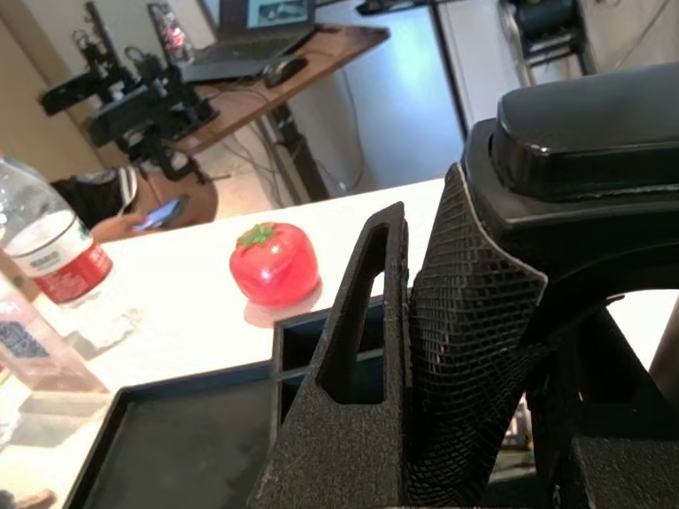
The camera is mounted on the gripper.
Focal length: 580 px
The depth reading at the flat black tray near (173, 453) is 43.8 cm.
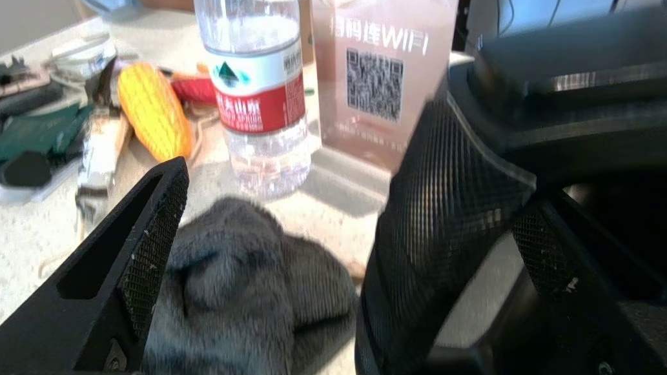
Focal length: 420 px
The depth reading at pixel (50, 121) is 38.7 cm.
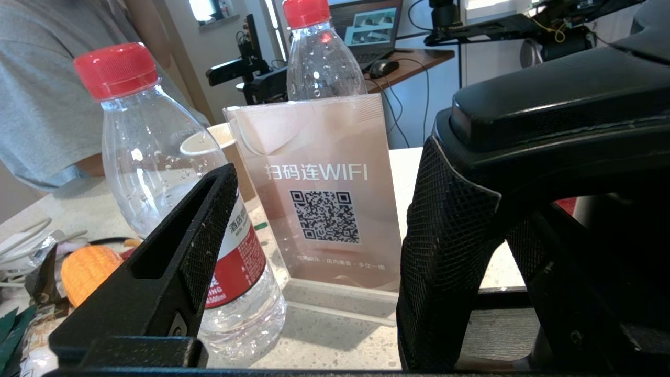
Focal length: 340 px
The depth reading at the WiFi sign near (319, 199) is 22.8 cm.
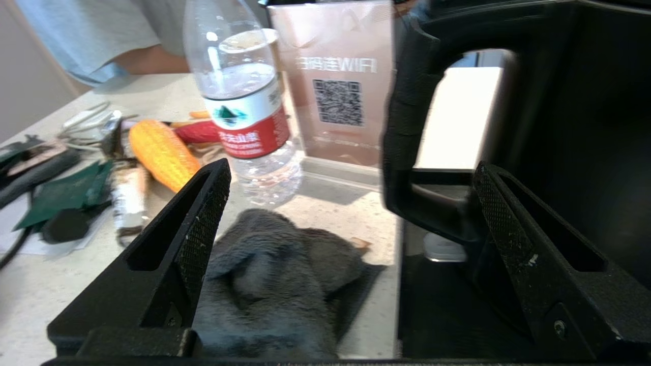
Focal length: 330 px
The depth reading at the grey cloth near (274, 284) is 20.5 cm.
